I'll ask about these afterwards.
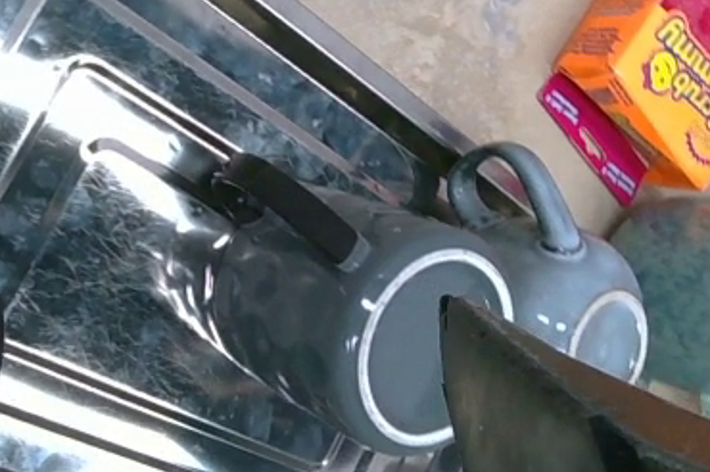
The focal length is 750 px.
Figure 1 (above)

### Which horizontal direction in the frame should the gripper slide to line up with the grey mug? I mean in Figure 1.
Right

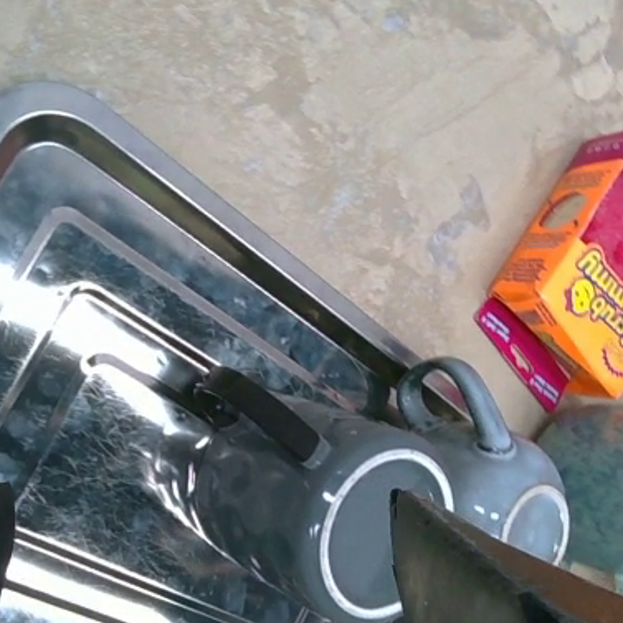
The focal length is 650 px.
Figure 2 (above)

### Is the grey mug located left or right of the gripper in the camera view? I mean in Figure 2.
Right

